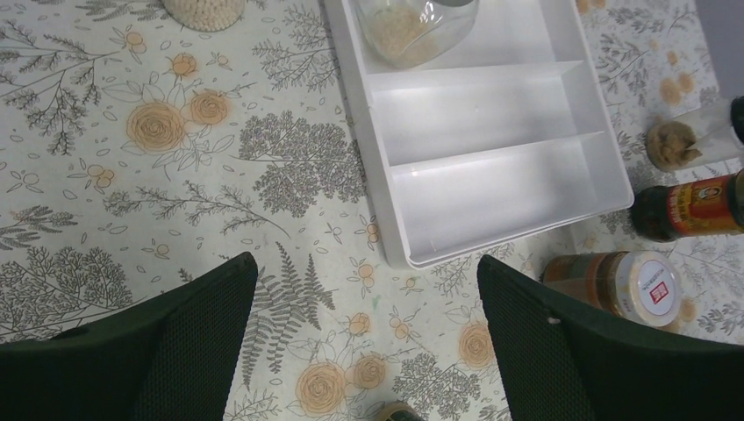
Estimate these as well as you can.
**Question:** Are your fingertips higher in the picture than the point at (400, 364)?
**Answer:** yes

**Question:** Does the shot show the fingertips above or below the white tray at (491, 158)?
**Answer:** below

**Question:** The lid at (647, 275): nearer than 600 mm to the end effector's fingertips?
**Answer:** yes

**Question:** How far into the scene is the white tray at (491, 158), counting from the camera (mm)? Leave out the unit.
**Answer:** 379

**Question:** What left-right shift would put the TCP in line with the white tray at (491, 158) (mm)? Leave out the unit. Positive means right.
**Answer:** +120

